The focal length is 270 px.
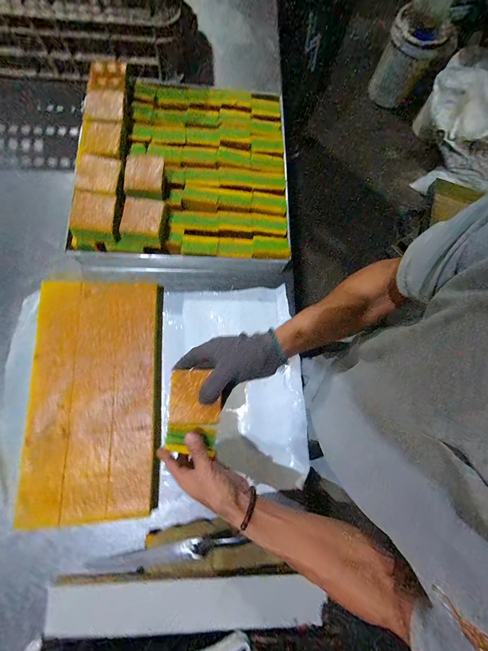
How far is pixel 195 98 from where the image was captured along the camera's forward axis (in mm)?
628

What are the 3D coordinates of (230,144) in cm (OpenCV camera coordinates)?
(-3.0, -39.9, 60.6)

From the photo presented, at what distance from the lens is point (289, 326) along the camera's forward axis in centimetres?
39.4

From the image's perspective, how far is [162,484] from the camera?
50.1cm

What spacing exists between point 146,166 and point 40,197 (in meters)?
0.29

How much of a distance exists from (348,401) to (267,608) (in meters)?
0.40

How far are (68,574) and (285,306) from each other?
24.13 inches

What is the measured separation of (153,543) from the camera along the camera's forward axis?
479 millimetres

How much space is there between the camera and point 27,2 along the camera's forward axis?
0.54m

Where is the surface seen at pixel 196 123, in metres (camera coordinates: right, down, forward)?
(-0.106, -0.449, 0.611)

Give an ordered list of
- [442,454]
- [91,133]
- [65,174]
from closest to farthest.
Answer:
1. [442,454]
2. [91,133]
3. [65,174]

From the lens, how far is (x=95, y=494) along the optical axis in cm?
46.2

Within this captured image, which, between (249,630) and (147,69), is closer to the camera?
(249,630)

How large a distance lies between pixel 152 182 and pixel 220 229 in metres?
0.16

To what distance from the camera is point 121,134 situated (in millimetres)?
536

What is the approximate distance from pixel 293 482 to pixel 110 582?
0.35 m

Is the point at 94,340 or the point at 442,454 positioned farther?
the point at 94,340

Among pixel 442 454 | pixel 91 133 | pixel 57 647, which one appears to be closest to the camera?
pixel 442 454

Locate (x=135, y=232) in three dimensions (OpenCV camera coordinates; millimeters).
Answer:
(-202, -173, 509)

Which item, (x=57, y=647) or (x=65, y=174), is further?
(x=65, y=174)

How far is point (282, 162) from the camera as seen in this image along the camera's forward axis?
2.019 feet

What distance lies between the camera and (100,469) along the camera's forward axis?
0.47 meters

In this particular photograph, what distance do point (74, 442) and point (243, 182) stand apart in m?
0.60
